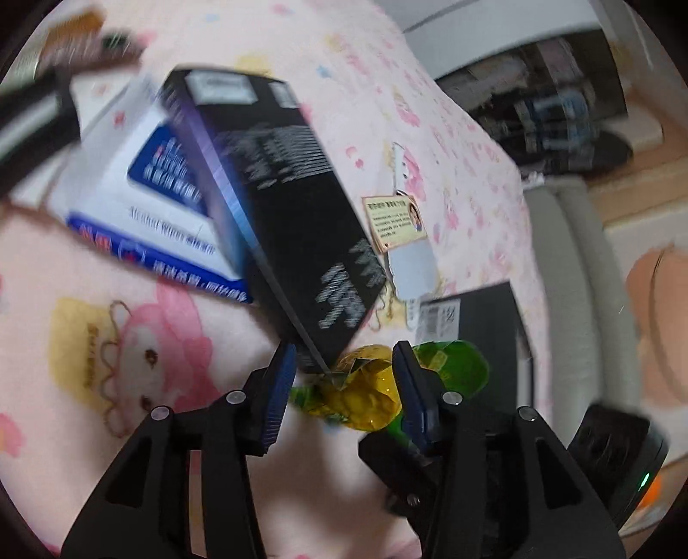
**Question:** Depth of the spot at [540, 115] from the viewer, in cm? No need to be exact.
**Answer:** About 121 centimetres

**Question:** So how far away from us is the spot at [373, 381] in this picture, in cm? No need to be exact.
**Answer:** About 13 centimetres

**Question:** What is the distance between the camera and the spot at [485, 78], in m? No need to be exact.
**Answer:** About 1.17 metres

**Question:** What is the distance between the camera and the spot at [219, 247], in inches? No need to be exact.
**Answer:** About 5 inches

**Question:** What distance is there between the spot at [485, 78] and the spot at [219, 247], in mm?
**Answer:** About 1966 millimetres

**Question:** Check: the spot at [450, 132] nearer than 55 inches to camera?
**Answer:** Yes

